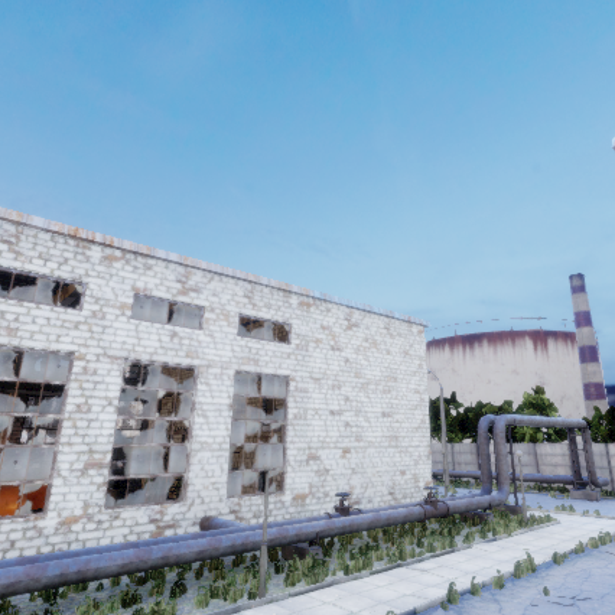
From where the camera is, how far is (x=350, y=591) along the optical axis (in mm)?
12859

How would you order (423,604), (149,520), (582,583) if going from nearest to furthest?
(423,604)
(582,583)
(149,520)

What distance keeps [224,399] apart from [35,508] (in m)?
15.1

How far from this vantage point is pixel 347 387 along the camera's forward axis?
948 inches

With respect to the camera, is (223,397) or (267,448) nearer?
(223,397)

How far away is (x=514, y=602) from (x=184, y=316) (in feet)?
75.9

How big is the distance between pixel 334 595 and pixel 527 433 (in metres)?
34.6

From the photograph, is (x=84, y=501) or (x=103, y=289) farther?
(x=103, y=289)

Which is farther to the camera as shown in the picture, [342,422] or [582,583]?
[342,422]

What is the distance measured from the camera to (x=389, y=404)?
25.7 meters

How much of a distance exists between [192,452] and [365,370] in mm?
10339

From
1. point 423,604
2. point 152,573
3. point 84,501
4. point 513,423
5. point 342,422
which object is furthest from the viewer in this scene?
point 513,423

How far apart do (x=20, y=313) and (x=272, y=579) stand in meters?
11.6

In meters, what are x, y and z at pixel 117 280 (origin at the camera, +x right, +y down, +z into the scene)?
(-7.02, -0.98, 18.17)

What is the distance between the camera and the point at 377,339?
2623 centimetres

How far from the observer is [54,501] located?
51.2 ft

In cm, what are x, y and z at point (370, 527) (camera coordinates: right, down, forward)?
(244, 835, 1743)

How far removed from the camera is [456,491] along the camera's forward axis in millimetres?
35150

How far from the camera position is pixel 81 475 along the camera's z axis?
16.2 meters

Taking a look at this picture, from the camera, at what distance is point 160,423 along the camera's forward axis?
115ft

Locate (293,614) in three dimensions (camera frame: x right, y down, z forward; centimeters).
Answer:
(-28, 740, 1132)

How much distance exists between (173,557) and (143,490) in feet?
76.6

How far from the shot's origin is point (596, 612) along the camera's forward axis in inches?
415
